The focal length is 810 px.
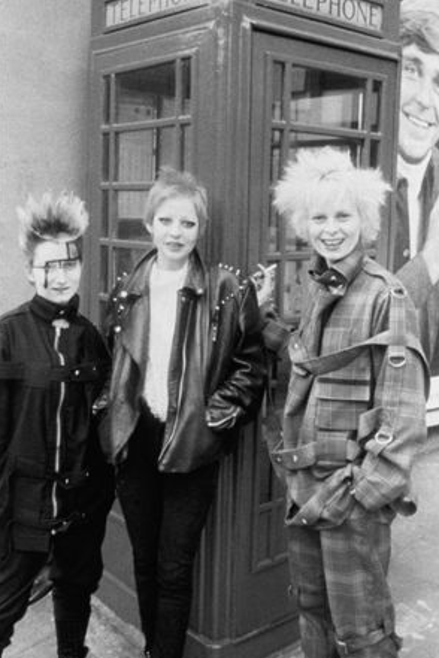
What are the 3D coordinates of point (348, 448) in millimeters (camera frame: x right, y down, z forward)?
(397, 366, 2531)

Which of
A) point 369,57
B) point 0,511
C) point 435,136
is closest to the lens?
point 0,511

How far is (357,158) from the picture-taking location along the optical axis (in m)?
3.34

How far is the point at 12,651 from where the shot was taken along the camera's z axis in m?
3.37

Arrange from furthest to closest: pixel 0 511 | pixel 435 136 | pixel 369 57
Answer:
pixel 435 136, pixel 369 57, pixel 0 511

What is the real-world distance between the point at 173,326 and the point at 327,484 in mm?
741

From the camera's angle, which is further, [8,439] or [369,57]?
[369,57]

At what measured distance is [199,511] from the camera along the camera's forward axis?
288cm

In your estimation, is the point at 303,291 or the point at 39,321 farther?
the point at 303,291

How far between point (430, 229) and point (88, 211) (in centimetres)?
286

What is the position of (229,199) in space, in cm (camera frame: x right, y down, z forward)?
(3, -47, 291)

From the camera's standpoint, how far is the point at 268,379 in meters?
2.97

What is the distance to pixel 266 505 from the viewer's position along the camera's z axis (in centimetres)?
329

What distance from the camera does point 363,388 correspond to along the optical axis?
2.54 meters

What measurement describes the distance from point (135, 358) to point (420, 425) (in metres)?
0.97

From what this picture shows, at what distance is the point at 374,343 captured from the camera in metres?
2.47

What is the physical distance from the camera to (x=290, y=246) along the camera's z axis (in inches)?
132

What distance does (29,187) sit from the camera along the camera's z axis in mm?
3709

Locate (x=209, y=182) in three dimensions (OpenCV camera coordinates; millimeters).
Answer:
(-35, -534, 2938)

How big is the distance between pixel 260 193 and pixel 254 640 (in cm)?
178

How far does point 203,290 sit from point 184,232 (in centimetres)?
21

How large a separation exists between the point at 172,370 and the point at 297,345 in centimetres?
43

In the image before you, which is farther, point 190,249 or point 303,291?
point 303,291
